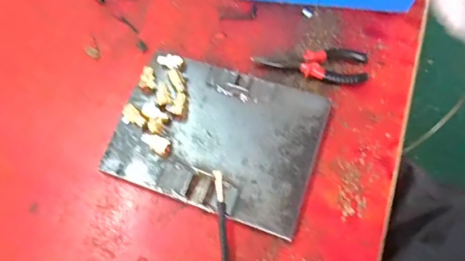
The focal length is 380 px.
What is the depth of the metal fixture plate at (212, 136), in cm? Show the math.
Edge pixels: (119, 120), (307, 186)
Real size parallel to the image plane: about 25.7 cm
Size in the image = sqrt((307 - 119)^2 + (186 - 120)^2) = 199 px
Distance from the camera = focal length * real size / size in the image = 380 * 25.7 / 199 = 49.1 cm
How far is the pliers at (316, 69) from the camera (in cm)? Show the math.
Edge pixels: (252, 57), (366, 63)
Real size parallel to the image plane: about 16.0 cm
Size in the image = sqrt((366 - 252)^2 + (63 - 57)^2) = 114 px
Distance from the camera = focal length * real size / size in the image = 380 * 16.0 / 114 = 53.3 cm
